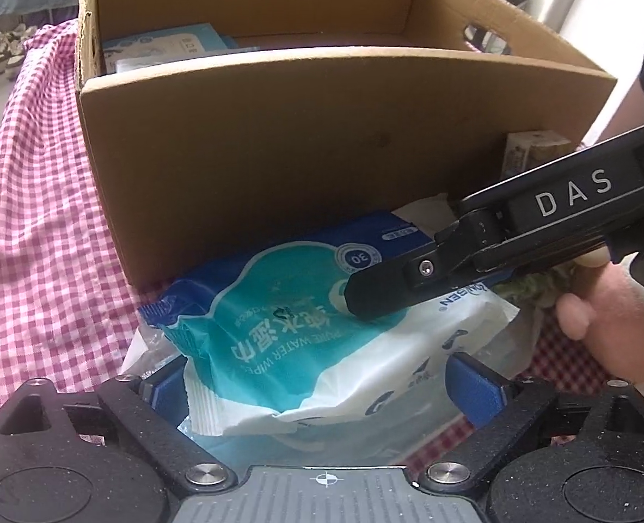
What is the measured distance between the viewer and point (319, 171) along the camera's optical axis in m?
0.185

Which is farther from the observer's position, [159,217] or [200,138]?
[159,217]

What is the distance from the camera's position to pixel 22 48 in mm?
1040

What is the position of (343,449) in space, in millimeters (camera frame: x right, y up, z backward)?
(8, -72, -144)

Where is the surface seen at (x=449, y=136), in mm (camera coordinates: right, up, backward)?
(70, 68, -208)

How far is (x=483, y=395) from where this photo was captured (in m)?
0.104

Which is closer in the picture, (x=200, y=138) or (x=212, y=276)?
(x=200, y=138)

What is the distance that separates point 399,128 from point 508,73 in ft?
0.240

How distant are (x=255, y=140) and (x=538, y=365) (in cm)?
19.1

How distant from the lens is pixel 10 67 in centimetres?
101.3

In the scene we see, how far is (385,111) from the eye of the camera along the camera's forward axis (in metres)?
0.172

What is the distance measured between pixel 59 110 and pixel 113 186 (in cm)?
21.3

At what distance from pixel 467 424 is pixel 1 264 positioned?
0.258 m

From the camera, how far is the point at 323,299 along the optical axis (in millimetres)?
151

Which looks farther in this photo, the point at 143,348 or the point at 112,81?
the point at 143,348

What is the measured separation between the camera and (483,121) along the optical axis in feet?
0.689

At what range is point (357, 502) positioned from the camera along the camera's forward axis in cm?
5.5
